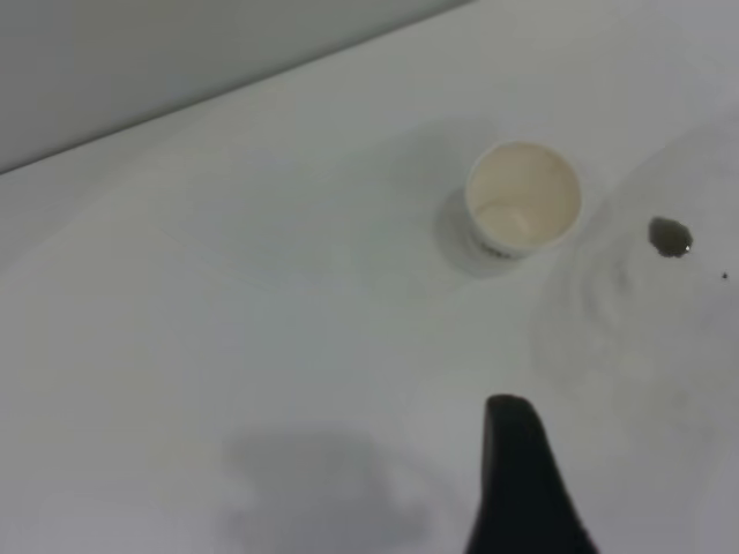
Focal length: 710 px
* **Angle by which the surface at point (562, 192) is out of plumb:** 15 deg
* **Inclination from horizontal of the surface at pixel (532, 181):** 74 deg
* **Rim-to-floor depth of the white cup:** 0.080 metres
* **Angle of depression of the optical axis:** 77 deg
